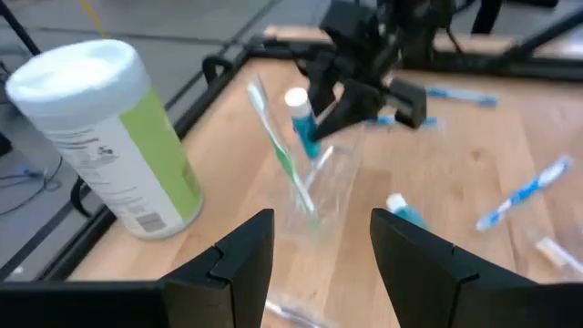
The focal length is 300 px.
Is the white cap at (296, 99) positioned more than 1 centimetre off the gripper's forward line of sight?
Answer:
yes
Which way along the image's horizontal axis does the blue-bristled toothbrush at (556, 171) need to go to meet the white cap at (296, 99)? Reply with left or right.
Answer:
left
In the displayed image, does the blue-bristled toothbrush at (556, 171) lie down or up relative to the white cap at (296, 99)?
Answer:
down
Moving the gripper 10 centimetres ahead, are its fingertips carried past the blue-bristled toothbrush at (556, 171)?
Answer:
no
